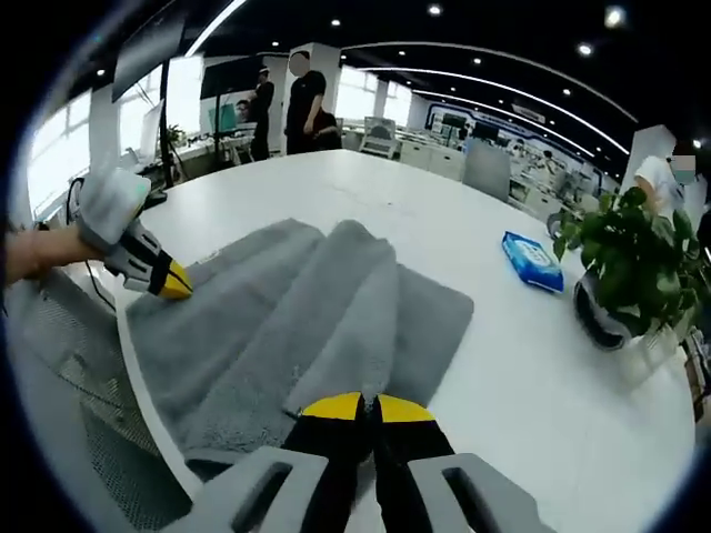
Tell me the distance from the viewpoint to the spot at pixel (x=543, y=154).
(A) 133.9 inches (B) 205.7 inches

A

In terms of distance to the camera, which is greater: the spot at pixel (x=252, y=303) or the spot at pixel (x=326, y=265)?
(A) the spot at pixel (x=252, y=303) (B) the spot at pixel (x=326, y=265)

B

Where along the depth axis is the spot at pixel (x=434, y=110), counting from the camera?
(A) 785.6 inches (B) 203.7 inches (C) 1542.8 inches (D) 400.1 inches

B

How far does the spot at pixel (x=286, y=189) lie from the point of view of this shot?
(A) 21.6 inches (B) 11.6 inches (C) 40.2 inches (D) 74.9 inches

A

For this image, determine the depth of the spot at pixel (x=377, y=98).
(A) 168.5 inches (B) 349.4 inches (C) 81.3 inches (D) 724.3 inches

A

